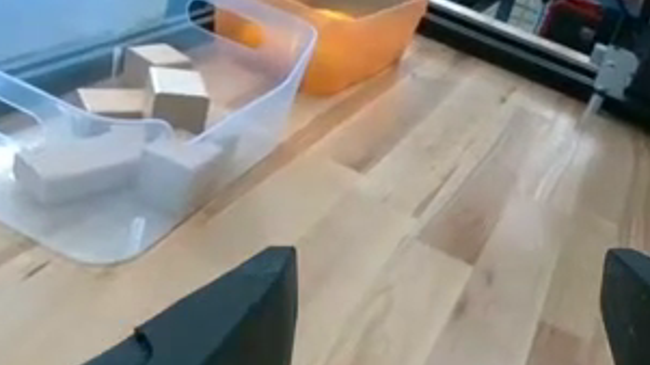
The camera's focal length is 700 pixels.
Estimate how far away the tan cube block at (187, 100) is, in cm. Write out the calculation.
Real size ≈ 3.1 cm
Endpoints: (149, 97), (209, 102)
Size in pixels = sqrt((209 - 149)^2 + (102 - 97)^2) = 60 px
Distance = focal length * real size / size in pixels = 700 * 3.1 / 60 = 36.2 cm
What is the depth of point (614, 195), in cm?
54.0
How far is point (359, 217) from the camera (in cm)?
41.0
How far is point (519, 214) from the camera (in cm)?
46.7
